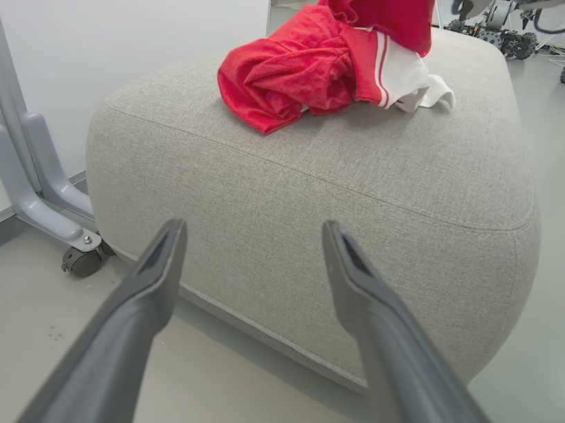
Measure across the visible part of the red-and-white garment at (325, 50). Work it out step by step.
Real size ≈ 22.5 cm
Edges: (221, 64), (431, 36)
Size in pixels = √((431 − 221)² + (64 − 36)²) = 212 px
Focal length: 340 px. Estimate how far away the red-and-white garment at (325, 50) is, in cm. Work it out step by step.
Depth = focal length × real size / size in pixels = 340 × 22.5 / 212 = 36.1 cm
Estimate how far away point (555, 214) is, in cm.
97.6
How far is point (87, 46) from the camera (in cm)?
70.6
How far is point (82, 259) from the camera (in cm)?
65.0
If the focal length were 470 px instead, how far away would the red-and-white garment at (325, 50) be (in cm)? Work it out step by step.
Depth = focal length × real size / size in pixels = 470 × 22.5 / 212 = 49.9 cm
